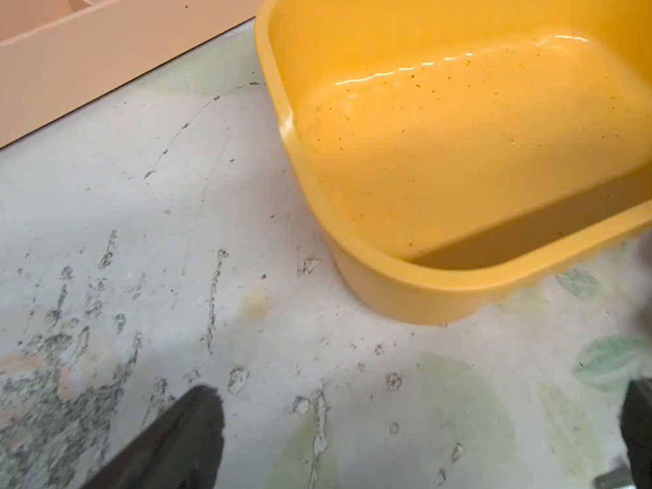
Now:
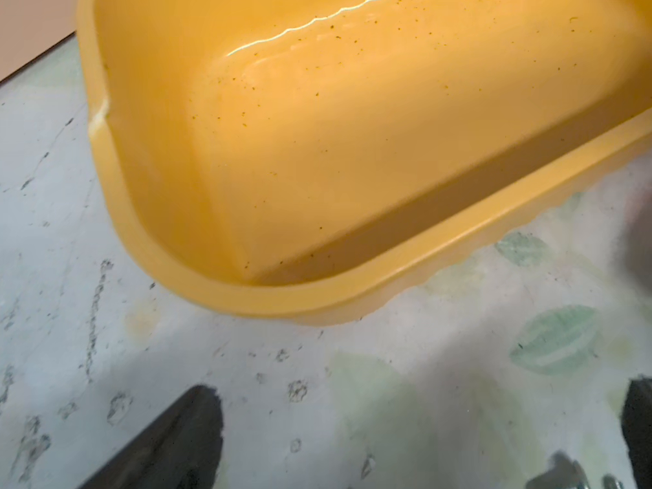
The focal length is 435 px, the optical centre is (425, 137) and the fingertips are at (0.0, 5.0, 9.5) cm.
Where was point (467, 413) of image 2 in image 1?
[539, 416]
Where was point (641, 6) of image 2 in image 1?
out of view
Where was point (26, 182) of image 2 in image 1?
[148, 172]
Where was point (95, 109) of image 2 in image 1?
[284, 116]
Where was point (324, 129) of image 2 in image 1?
[409, 161]
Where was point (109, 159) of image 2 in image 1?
[299, 156]
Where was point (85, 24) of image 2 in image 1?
[264, 46]
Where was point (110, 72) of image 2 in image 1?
[285, 87]
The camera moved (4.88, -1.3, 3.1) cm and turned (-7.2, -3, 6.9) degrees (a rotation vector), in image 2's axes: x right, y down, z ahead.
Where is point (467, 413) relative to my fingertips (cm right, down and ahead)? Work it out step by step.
Match in image 1: (539, 416)
Lens distortion: small
With the camera's turn undone = (539, 416) rotated by (7.2, 3, -6.9) degrees = (583, 332)
Parallax in x = 583 - 467 = 116 px
Pixels from centre = 583 - 425 = 158 px
Depth = (focal length · move right - pixels from centre · move ahead) / parallax = (435 · 4.88 - 158 · 3.1) / 116 = (2122.8 - 489.8) / 116 = 1633 / 116 = 14.1 cm
Right of the camera ≈ 1.4 cm
Down from the camera ≈ 8.3 cm
Offset = (right, down, depth) - fingertips = (1.4, 8.3, 14.1) - (0.0, 5.0, 9.5) = (1.4, 3.3, 4.6) cm
Would closing now pinch that exact spot? no
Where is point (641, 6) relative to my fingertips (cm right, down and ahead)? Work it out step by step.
Match in image 1: out of view, so can't triangulate
Depth ≈ 22.7 cm
Right of the camera ≈ 11.3 cm
Down from the camera ≈ -6.4 cm
Offset = (right, down, depth) - fingertips = (11.3, -6.4, 22.7) - (0.0, 5.0, 9.5) = (11.3, -11.4, 13.2) cm
Would closing now pinch that exact spot? no
